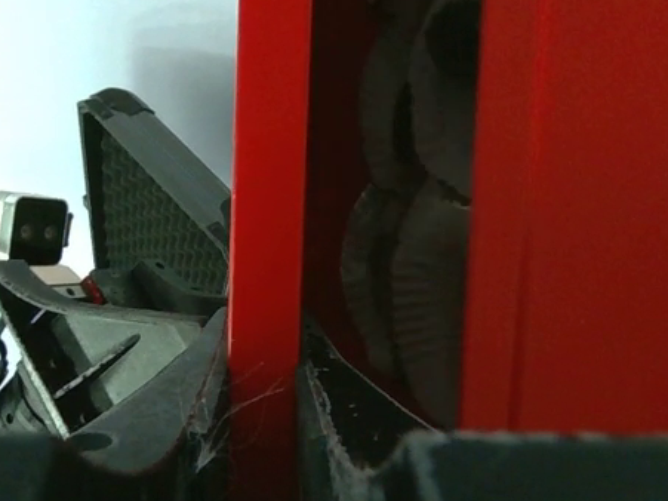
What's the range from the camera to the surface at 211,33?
58.0 cm

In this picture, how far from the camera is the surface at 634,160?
13.7 cm

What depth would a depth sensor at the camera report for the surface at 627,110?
13.6 cm

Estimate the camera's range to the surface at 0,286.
29.8 cm

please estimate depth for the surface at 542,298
13.7 cm

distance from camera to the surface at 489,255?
13.8 cm

